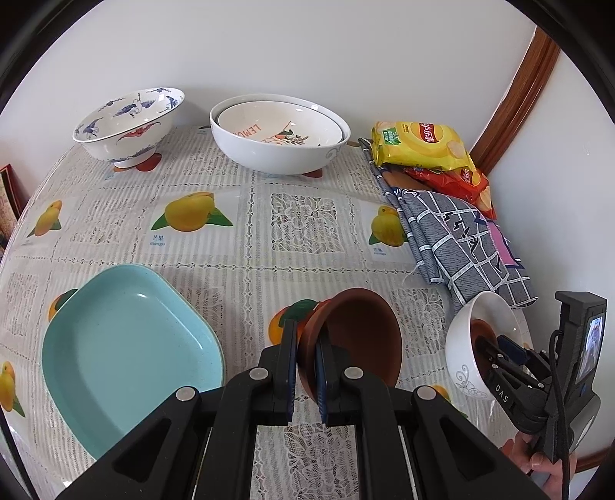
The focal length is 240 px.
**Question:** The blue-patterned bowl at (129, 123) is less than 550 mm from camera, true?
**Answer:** Yes

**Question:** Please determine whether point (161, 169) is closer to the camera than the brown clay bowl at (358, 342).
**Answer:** No

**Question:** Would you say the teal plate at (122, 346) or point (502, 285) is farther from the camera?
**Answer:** Point (502, 285)

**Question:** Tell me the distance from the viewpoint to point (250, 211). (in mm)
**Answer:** 251 mm

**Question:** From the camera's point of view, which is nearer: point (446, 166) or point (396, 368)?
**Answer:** Point (396, 368)

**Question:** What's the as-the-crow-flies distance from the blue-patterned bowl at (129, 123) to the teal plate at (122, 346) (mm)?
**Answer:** 360 mm

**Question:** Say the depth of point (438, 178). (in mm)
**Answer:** 352 mm

